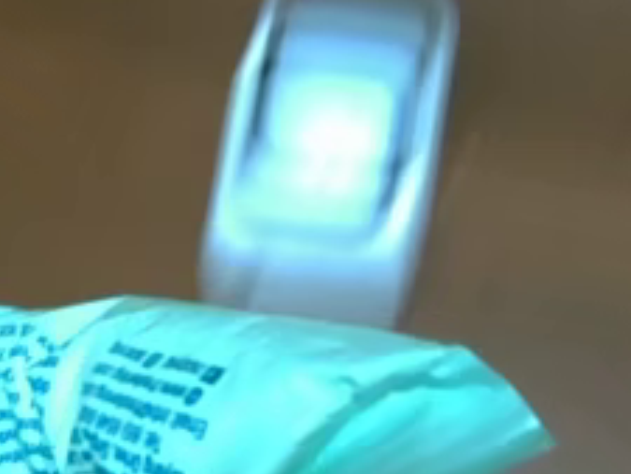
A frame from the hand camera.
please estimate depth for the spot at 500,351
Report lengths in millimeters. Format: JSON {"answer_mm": 423}
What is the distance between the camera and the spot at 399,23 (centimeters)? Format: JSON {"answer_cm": 41.1}
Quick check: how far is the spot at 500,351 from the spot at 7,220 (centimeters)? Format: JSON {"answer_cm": 26.0}
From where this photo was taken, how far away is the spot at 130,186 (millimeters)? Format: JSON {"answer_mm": 481}
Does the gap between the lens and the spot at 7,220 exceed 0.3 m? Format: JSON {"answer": true}
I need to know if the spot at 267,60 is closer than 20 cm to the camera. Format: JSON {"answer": false}
